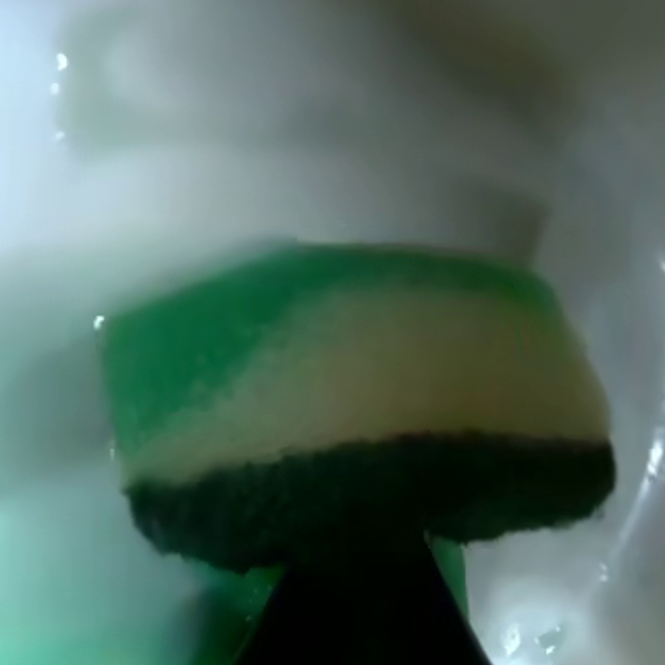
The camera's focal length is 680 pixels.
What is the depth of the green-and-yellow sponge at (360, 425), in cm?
7.7
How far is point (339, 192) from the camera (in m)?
0.072
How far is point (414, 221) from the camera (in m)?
0.076
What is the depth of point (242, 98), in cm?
6.3
